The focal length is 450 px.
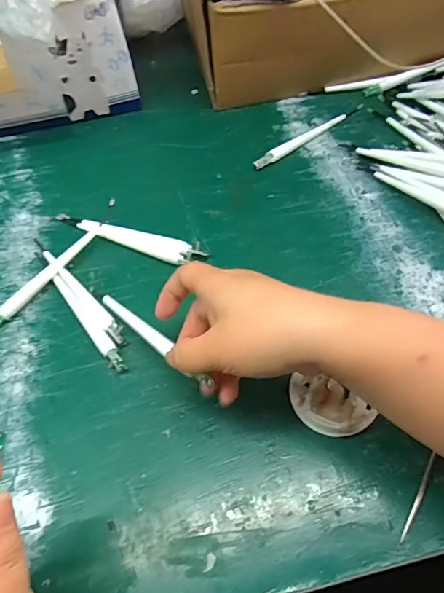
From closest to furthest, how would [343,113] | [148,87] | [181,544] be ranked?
[181,544], [343,113], [148,87]

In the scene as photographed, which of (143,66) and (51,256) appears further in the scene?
(143,66)

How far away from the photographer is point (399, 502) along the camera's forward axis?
0.931 ft

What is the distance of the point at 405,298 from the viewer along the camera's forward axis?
37.2 centimetres

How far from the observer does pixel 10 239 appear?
17.02 inches

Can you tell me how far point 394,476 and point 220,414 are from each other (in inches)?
4.76

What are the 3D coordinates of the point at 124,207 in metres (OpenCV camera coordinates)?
(-0.095, -0.087, 0.443)

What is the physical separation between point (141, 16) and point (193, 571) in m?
0.643

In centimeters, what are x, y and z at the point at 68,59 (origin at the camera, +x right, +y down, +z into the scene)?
(-15.7, -24.3, 46.4)

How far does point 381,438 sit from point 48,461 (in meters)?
0.228

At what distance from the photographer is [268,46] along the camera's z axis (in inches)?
18.76

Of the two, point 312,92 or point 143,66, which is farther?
point 143,66

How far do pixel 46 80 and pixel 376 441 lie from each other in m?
0.468

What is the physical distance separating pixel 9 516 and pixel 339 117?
479 mm

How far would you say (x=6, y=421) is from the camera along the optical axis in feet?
1.081

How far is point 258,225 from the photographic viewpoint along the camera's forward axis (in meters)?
0.426

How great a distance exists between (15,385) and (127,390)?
3.46 inches

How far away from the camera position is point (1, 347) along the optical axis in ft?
1.199

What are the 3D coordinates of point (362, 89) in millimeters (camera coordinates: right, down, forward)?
(163, -240, 526)

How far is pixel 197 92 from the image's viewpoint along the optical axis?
55.1 cm

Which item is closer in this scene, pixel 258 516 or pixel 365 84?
pixel 258 516

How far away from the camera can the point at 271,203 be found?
441 millimetres

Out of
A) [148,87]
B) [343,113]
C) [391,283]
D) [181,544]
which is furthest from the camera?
[148,87]
